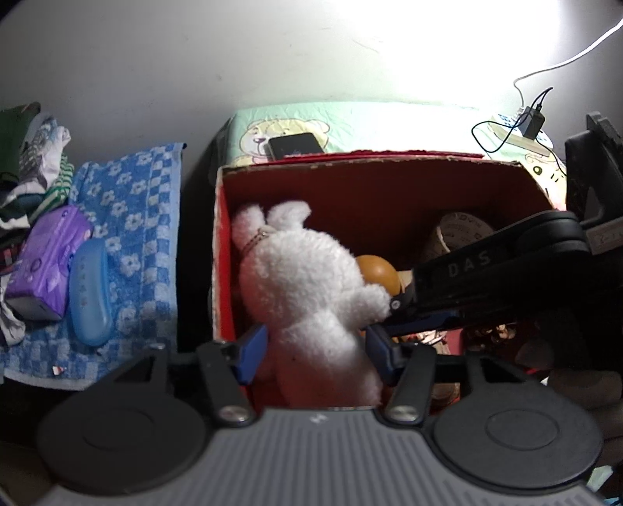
Checking: how far is the white plush rabbit at pixel (307, 288) from my camera right now? Reply in plain English.
The scene depth at the white plush rabbit at pixel (307, 288) is 15.5 cm.

What distance separates the red cardboard box at pixel (373, 183) from the camera? Reply in plain English.
The red cardboard box at pixel (373, 183) lies at roughly 23.5 cm from the camera.

depth from camera for the spot at (204, 89)
Reply in plain English.
Along the camera's viewing axis, the spot at (204, 89) is 46.0 cm out.

How far off is the red cardboard box at pixel (373, 183) from the spot at (494, 69)? Reply in plain English.
The vector from the spot at (494, 69) to the red cardboard box at pixel (373, 183) has a length of 62.4 cm.

Give the depth of the spot at (388, 120) relative to the camera. Reply in plain English.
The spot at (388, 120) has a depth from the camera of 51.4 cm.

What's the depth of the spot at (113, 83) in this frame? Reply in plain English.
The estimated depth of the spot at (113, 83) from the camera is 37.3 cm.

Taking 50 cm as the threshold, is the spot at (238, 190) beyond it from the camera? Write 1 for yes and 0 for no.
0

